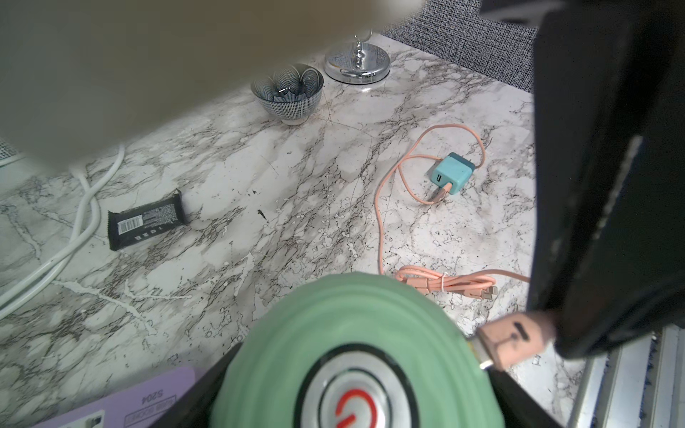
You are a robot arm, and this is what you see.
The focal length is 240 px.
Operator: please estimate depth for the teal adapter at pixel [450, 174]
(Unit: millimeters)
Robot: 314 mm
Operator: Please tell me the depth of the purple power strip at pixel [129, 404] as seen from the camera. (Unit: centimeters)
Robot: 17 cm
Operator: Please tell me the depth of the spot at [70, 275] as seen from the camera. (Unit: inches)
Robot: 10 in
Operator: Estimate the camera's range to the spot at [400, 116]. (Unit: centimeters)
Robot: 42 cm
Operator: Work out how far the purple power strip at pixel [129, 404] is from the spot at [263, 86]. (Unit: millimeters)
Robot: 393 mm
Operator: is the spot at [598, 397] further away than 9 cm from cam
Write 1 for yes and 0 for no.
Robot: 1
